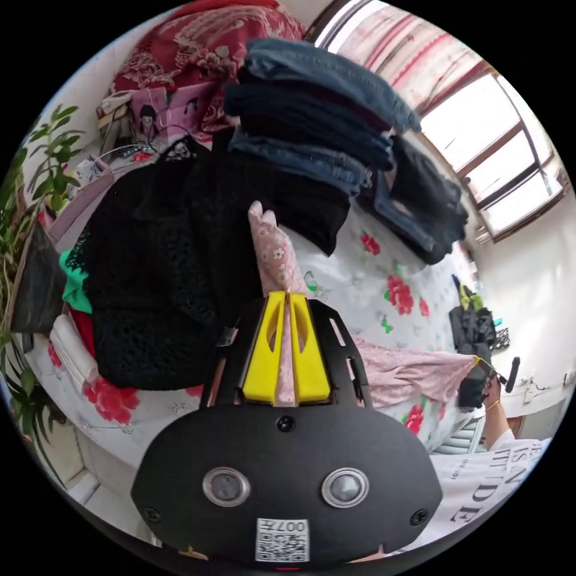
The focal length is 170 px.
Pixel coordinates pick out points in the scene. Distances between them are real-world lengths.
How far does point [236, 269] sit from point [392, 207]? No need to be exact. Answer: Approx. 20 in.
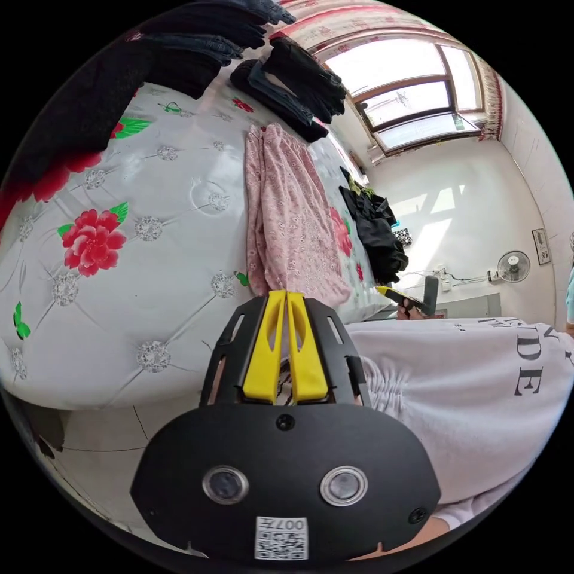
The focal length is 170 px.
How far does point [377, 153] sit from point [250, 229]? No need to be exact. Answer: Approx. 104 in.
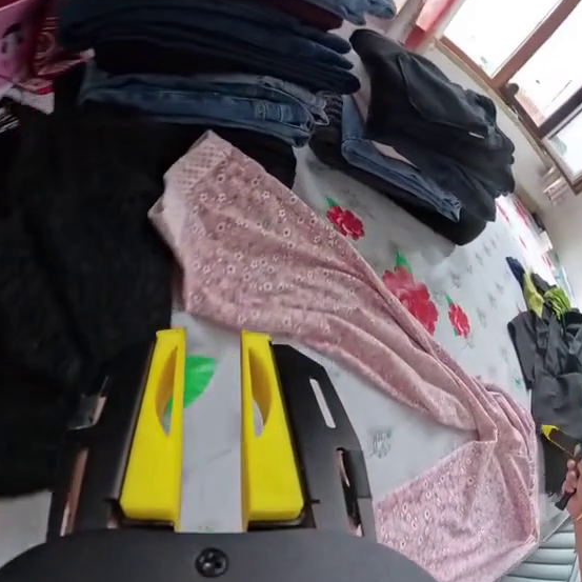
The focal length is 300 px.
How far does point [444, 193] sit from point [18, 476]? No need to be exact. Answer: Approx. 30 in.
